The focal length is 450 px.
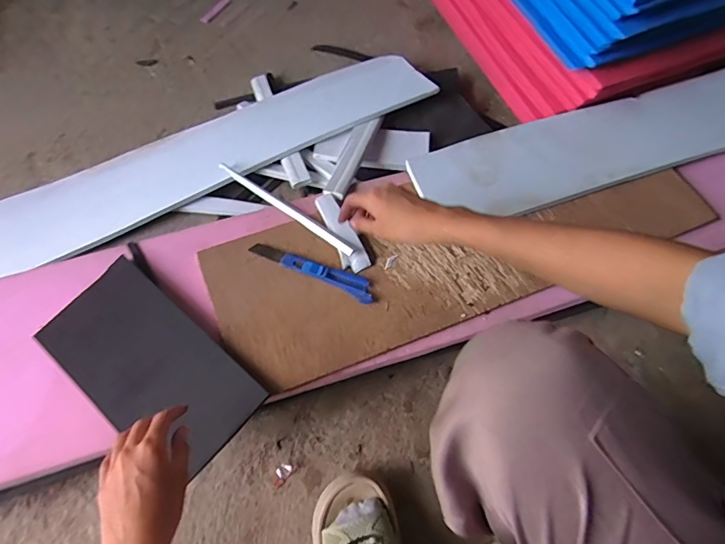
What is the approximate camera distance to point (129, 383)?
526 mm

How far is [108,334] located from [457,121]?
2.123 ft

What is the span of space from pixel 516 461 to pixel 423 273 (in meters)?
0.349

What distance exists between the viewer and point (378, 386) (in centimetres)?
65.8

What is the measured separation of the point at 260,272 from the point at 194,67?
0.515 metres

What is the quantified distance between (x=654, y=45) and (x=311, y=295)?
61.3 centimetres

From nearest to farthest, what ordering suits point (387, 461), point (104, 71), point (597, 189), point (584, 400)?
point (584, 400)
point (387, 461)
point (597, 189)
point (104, 71)

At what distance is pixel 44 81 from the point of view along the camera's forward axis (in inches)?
32.72

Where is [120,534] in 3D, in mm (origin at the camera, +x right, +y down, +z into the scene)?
(-178, 193, 317)

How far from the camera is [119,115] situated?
31.67 inches

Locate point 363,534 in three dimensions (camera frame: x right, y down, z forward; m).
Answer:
(-0.001, 0.303, 0.524)

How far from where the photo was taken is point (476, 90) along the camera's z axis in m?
0.876

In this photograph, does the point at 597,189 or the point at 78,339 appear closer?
the point at 78,339

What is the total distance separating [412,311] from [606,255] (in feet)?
0.884

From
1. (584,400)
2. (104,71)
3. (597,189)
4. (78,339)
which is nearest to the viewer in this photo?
(584,400)

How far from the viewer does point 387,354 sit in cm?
58.6

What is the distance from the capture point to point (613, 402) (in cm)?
30.3

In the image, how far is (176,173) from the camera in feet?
2.397

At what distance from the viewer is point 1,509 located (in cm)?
53.6

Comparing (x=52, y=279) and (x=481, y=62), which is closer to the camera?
(x=52, y=279)

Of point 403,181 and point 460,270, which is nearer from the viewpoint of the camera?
point 460,270

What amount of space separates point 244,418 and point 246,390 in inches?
1.25

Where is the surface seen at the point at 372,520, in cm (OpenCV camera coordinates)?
(1.0, 29.2, 53.6)
